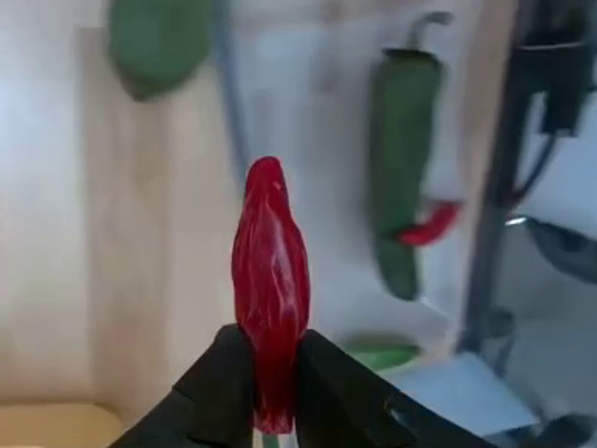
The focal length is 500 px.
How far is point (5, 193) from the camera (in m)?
0.26
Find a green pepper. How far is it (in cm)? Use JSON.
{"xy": [409, 73], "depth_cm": 23.5}
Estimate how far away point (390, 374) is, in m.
0.31
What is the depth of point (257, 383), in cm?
9.7
